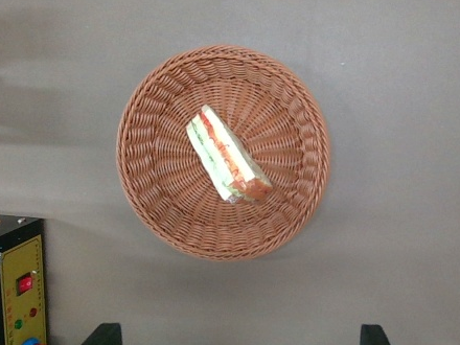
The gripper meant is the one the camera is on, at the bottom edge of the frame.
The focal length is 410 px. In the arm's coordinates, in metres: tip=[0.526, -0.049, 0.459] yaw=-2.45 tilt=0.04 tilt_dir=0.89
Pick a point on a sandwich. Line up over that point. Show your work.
Sandwich: at (237, 179)
Where the gripper would land: (275, 184)
Error right in the picture ≈ -0.042 m
Error up in the picture ≈ 0.022 m
Picture right, in the arm's axes = (cos(yaw), sin(yaw)) = (cos(-2.45), sin(-2.45)) = (-0.770, -0.638)
Picture up, in the arm's axes = (-sin(yaw), cos(yaw)) = (0.638, -0.770)
Move = error right * picture right + error up * picture up = -0.042 * (-0.770, -0.638) + 0.022 * (0.638, -0.770) = (0.046, 0.010) m
Target = tip + move = (0.526, -0.049) + (0.046, 0.010) = (0.572, -0.039) m
Distance to move = sqrt(0.046^2 + 0.010^2) = 0.047 m
Lined up before the move (within 0.02 m)? 0.047 >= 0.02, so no
